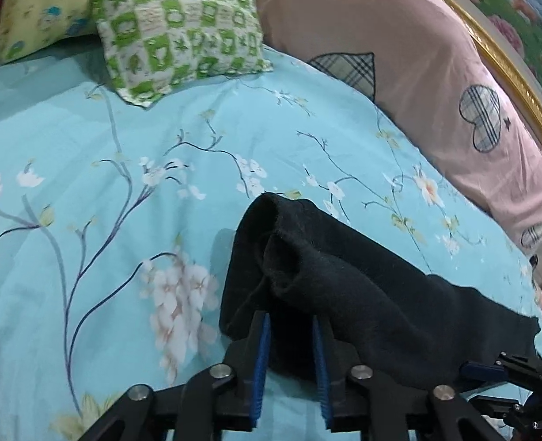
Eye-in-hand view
Camera-to-long pink bolster seen at (x=429, y=98) range?
Answer:
The depth is 52.6 centimetres.
I'd like to know how much farther the spot at pixel (x=425, y=167) is than the spot at pixel (x=396, y=179) from where the camera is.
Answer:
Depth difference is 10.3 centimetres.
So how much further back is the spot at pixel (x=482, y=118) than the spot at pixel (x=319, y=126), then?
Answer:
It's 9.1 centimetres farther away.
Please report the distance between the lens and the bed seen at (x=75, y=138).
Answer:
Approximately 19.2 centimetres.
Find the real distance, not the image one, between the bed seen at (x=75, y=138) and the long pink bolster seen at (x=429, y=98).
Answer:
Straight line: 67.6 centimetres.
Is the distance from the camera to the spot at pixel (x=92, y=289) smaller than the distance from the camera to the spot at pixel (x=218, y=423)? Write 1 for yes and 0 for no.
Answer:
0
